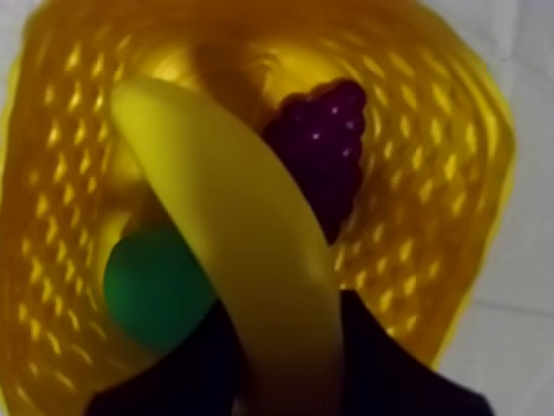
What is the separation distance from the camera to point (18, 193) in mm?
125

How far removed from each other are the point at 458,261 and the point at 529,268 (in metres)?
0.17

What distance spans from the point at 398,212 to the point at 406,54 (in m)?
0.08

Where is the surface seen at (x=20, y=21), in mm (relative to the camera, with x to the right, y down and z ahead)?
(-143, -102, 190)

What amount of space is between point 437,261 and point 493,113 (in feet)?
0.22

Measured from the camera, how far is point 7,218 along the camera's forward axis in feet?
0.40

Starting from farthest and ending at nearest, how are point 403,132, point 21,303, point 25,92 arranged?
point 403,132 > point 21,303 > point 25,92

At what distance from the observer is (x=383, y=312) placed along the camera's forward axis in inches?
7.79

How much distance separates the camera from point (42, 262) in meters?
0.16

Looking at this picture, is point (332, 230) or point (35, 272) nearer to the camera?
point (35, 272)

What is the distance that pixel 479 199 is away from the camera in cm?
15.6

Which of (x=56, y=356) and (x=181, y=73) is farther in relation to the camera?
(x=181, y=73)

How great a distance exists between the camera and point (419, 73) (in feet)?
0.54

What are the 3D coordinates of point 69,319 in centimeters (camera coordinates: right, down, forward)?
(-10.1, 5.3, 18.6)

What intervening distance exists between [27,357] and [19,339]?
0.01m

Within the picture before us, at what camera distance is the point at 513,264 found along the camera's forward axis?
27.6cm

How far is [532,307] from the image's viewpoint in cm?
29.1

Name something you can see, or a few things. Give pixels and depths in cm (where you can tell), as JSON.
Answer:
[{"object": "green pear", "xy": [153, 289], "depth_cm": 17.7}, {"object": "yellow banana", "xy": [240, 221]}, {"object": "yellow basket", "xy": [452, 166], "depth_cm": 17.5}]
